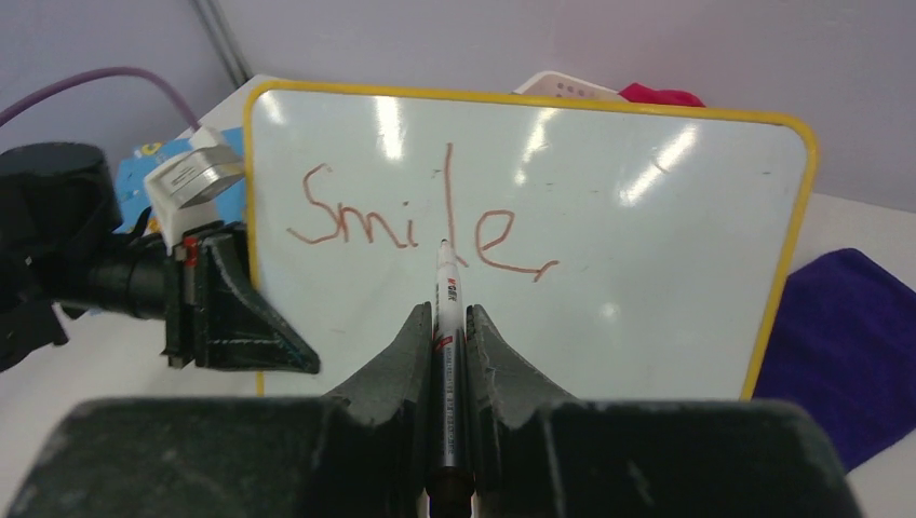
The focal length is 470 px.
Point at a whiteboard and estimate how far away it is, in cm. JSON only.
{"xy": [615, 209], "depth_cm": 27.9}
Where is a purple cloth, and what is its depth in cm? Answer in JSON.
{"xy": [840, 350], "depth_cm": 40.0}
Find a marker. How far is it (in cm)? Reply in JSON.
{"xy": [449, 477], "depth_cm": 8.6}
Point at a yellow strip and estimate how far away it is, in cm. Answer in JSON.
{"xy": [716, 113], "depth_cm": 25.7}
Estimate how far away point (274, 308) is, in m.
0.35
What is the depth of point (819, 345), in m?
0.40
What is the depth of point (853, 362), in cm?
39.2
